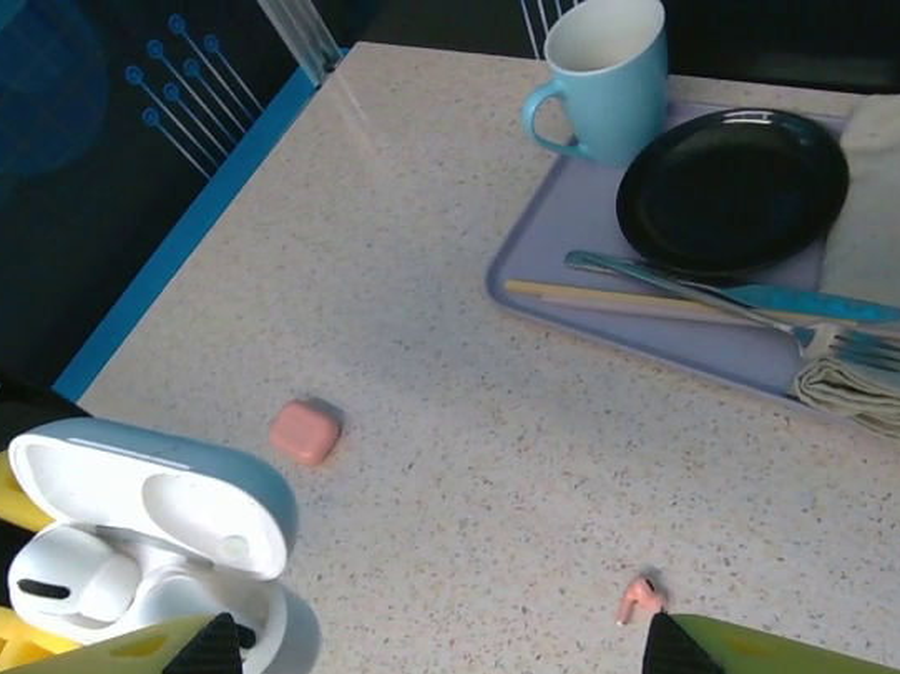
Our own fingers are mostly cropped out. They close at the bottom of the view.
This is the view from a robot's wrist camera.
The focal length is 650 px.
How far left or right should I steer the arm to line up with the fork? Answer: Right: 8.9 inches.
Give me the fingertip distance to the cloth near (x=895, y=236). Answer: 17.2 inches.
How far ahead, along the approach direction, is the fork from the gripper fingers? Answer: 11.4 inches.
